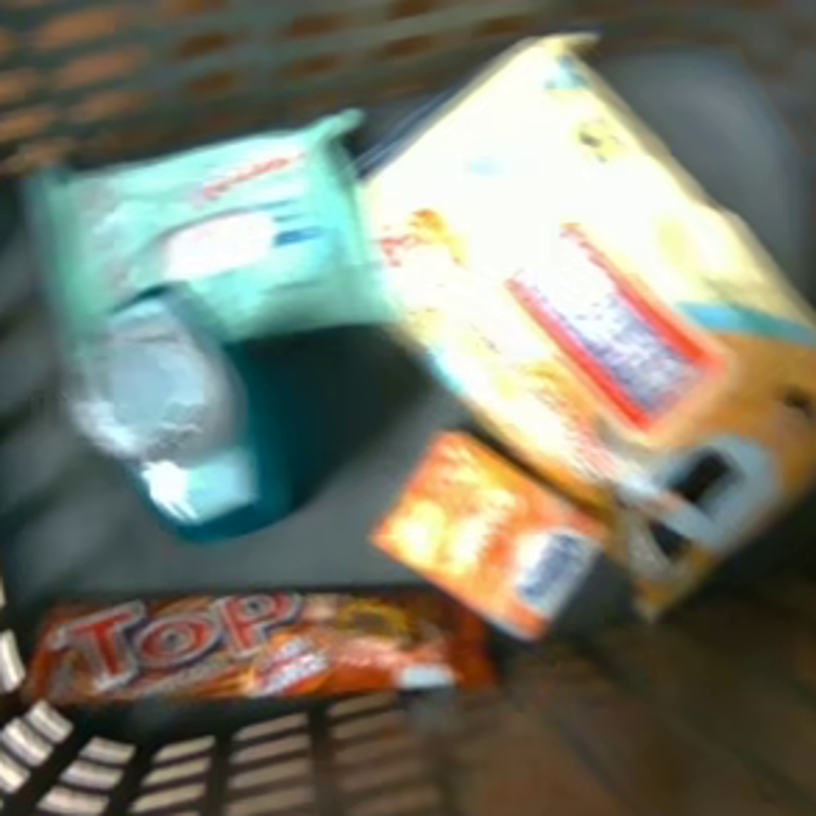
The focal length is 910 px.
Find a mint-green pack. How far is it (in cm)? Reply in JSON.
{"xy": [224, 221], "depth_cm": 34.0}
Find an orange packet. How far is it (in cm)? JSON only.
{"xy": [483, 530], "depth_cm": 34.8}
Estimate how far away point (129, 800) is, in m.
0.299
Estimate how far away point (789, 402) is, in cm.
34.7
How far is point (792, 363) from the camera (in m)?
0.346
